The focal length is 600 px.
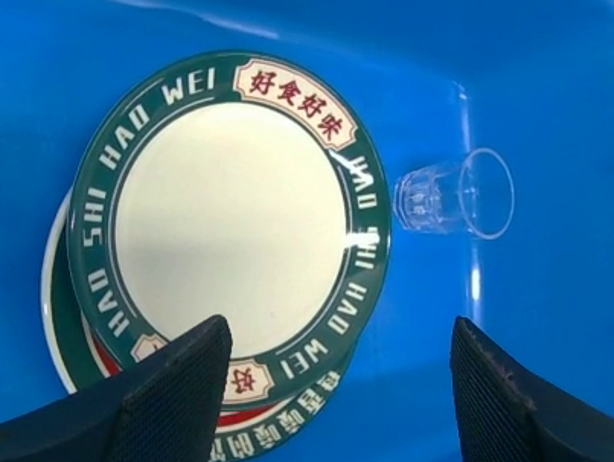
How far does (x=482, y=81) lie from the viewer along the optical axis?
0.494 meters

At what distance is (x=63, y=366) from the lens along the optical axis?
0.285 meters

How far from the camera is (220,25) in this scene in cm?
37.0

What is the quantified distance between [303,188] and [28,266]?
0.157m

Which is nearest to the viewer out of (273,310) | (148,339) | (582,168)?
(148,339)

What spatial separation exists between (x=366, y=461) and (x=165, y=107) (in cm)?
27.8

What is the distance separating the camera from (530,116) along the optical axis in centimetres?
46.8

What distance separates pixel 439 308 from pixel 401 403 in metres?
0.084

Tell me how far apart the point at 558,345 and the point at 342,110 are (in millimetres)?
256

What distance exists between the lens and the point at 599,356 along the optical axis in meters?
0.429

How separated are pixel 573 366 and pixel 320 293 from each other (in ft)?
0.718

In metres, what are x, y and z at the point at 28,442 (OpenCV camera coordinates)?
(-0.033, 0.025, 0.073)

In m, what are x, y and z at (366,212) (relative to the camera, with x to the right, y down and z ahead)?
(0.039, -0.012, 0.390)

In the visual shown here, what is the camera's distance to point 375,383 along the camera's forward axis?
0.434 meters

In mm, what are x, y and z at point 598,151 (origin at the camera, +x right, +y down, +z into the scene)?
(216, -59, 429)

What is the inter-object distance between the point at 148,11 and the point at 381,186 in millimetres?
171

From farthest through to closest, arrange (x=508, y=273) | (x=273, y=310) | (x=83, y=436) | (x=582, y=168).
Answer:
1. (x=508, y=273)
2. (x=582, y=168)
3. (x=273, y=310)
4. (x=83, y=436)

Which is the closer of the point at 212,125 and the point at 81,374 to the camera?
the point at 81,374

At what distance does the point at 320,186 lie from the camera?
1.238ft

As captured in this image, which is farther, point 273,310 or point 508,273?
point 508,273

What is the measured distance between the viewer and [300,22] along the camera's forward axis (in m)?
0.393

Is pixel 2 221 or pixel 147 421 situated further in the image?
pixel 2 221

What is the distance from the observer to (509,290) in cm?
48.7
